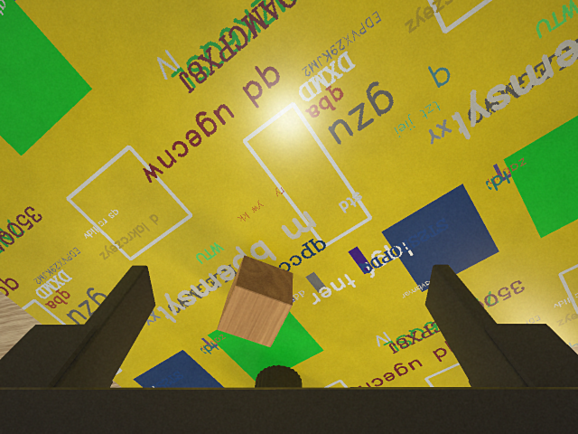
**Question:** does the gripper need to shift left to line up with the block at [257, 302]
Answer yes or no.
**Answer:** Yes

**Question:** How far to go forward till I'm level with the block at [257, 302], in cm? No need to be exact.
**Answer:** Approx. 4 cm

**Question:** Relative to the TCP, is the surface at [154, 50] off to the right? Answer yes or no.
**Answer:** No

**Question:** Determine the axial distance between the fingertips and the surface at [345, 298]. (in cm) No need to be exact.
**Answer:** Approx. 7 cm

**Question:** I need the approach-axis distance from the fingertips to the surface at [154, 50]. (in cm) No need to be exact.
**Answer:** Approx. 7 cm

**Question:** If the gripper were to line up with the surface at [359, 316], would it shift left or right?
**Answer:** Right

